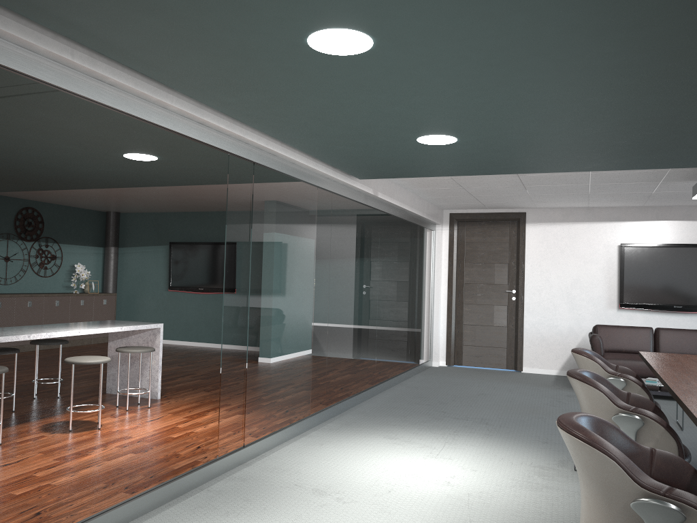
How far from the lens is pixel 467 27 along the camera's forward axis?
2.08 metres

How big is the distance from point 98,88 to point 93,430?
2804 mm

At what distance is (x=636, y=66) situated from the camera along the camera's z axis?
240 centimetres

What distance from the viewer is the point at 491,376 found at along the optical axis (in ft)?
24.8

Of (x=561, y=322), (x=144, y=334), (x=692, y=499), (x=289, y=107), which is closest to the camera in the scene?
(x=692, y=499)

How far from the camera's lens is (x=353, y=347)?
553cm

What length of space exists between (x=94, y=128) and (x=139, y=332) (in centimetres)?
251

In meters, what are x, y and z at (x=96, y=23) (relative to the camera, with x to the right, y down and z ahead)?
(-0.90, -0.85, 2.15)

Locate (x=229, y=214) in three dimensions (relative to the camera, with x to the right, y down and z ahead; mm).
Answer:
(-709, -281, 3582)

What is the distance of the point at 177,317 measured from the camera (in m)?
10.1

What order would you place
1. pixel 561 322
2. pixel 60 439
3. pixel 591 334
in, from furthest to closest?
pixel 561 322
pixel 591 334
pixel 60 439

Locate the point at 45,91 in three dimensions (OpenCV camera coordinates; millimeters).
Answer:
(-1491, -837, 2974)

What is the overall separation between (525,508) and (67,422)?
3.41m

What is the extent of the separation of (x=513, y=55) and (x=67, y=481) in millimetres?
3124

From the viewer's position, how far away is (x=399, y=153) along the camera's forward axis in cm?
415

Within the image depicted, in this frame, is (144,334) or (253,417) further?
(144,334)

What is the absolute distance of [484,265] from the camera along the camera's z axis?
8338 millimetres

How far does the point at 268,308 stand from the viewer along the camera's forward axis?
13.2ft

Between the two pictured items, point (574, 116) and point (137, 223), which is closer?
point (574, 116)

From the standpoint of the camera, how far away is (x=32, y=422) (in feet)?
15.0

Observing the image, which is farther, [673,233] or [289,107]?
[673,233]

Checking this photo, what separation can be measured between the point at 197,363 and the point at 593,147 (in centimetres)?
585

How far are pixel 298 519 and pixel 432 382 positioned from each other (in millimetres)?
4308
